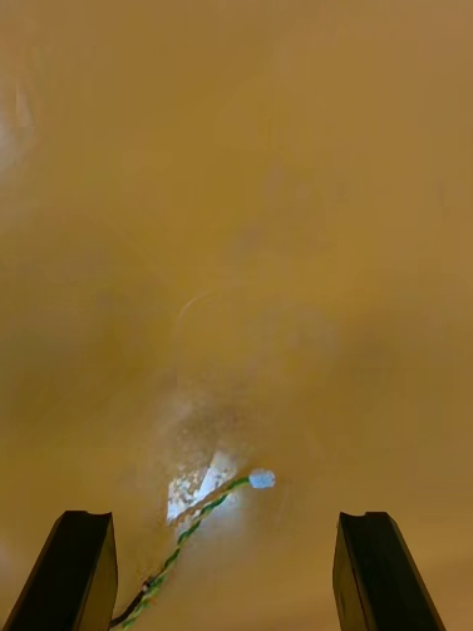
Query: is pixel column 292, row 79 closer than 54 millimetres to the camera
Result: No
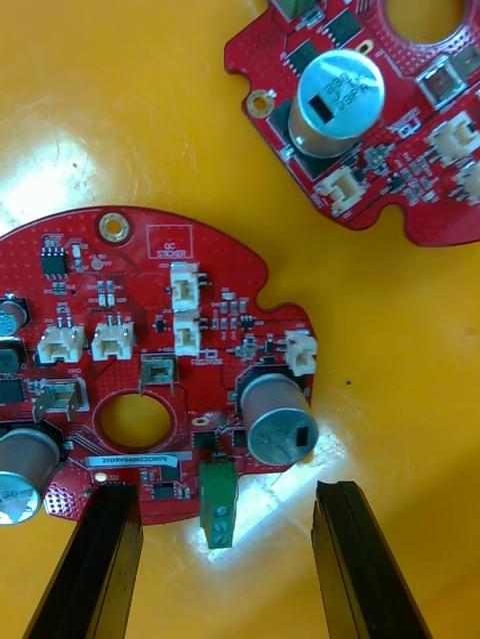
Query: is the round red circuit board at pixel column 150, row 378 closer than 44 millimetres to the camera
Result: No
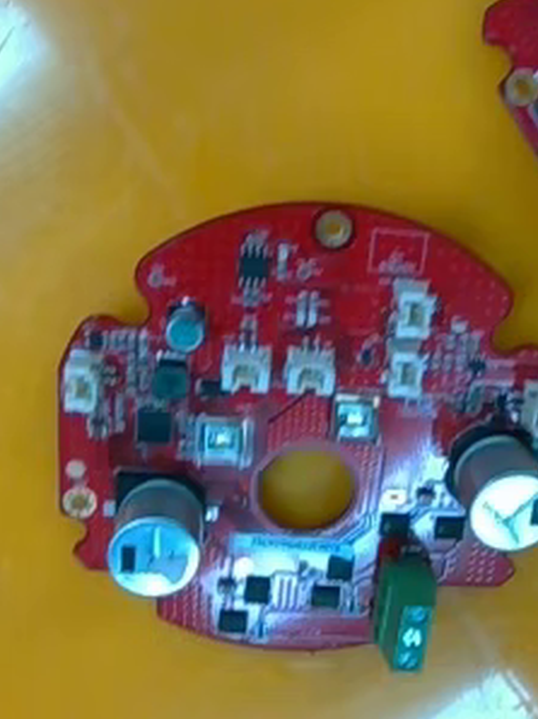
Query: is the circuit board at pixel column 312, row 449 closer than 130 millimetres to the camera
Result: No
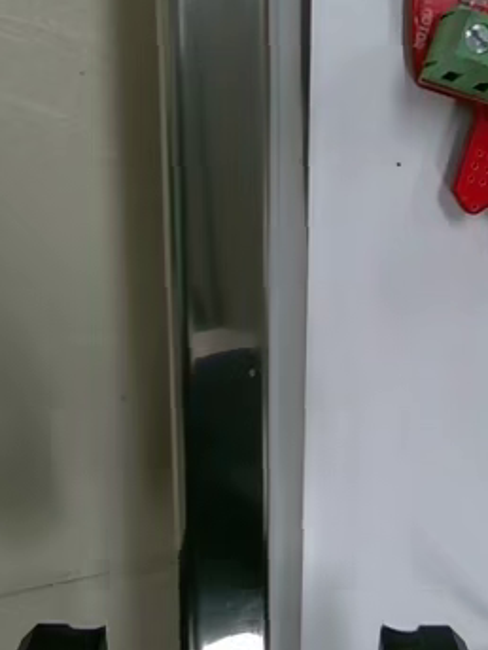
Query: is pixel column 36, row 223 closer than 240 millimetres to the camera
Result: Yes
